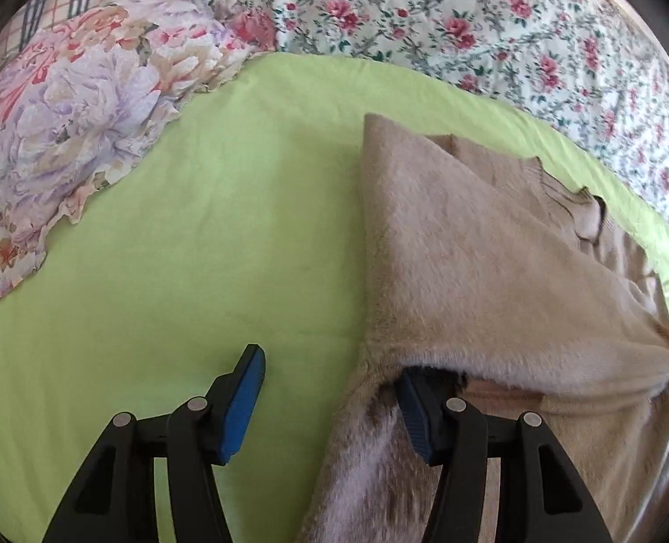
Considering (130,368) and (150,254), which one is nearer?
(130,368)

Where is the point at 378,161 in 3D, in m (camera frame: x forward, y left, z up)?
(0.151, -0.026, 0.065)

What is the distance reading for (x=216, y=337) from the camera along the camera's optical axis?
0.414 ft

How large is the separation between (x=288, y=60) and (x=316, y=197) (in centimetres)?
24.6

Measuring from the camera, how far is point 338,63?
0.277 m

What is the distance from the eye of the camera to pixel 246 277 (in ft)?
0.482

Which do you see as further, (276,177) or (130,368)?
(276,177)

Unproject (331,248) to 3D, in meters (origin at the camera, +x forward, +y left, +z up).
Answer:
(0.163, 0.002, 0.014)

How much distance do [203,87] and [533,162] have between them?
38.8cm

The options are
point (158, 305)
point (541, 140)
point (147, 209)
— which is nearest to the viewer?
point (158, 305)

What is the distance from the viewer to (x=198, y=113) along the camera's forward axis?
0.753 feet

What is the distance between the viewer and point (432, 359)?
9.4 centimetres

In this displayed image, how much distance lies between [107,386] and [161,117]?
275 millimetres

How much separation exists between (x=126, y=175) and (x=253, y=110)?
140 mm

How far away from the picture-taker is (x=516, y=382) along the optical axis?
90 millimetres

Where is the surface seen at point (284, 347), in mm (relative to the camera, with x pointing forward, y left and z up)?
(128, 24, -37)

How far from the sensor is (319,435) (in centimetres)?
10.8

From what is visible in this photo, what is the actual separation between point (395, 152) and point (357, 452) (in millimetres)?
160

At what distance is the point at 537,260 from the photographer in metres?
0.135

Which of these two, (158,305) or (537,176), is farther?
(537,176)

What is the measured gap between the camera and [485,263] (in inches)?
4.98

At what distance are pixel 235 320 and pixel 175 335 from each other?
34 millimetres

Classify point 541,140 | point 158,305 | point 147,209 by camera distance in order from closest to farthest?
1. point 158,305
2. point 147,209
3. point 541,140
